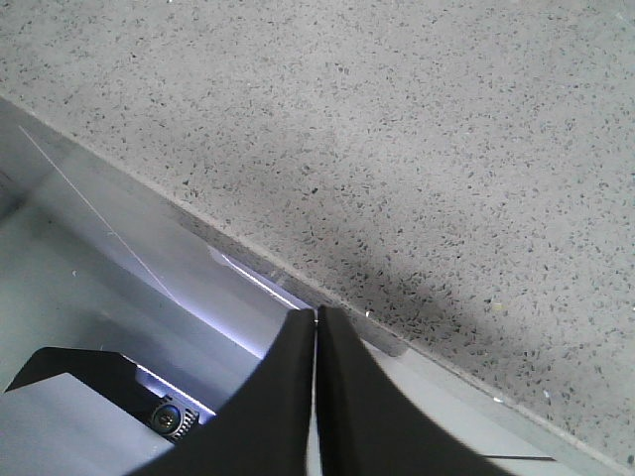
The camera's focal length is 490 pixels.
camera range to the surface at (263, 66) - 28.3cm
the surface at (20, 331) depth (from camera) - 101.2cm
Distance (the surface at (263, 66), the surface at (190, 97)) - 4.5cm
